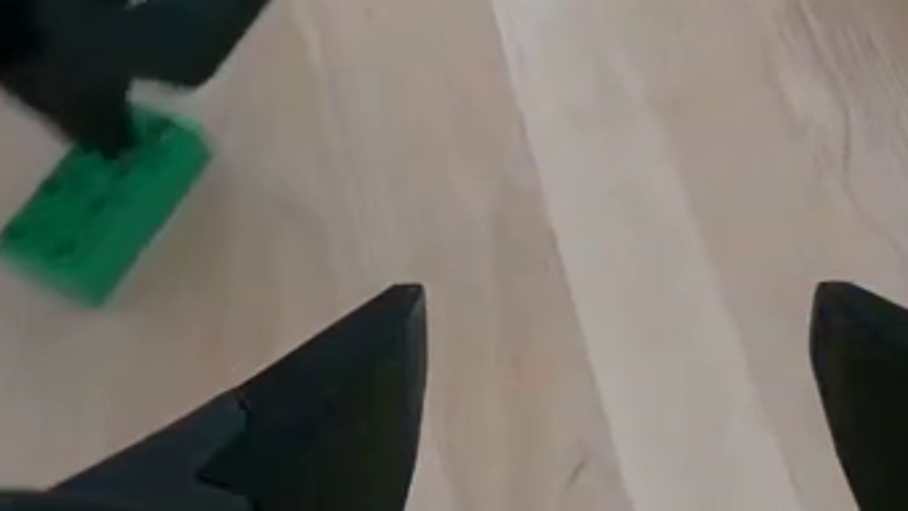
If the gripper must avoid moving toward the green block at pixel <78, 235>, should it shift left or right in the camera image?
right
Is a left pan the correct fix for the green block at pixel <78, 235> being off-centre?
yes
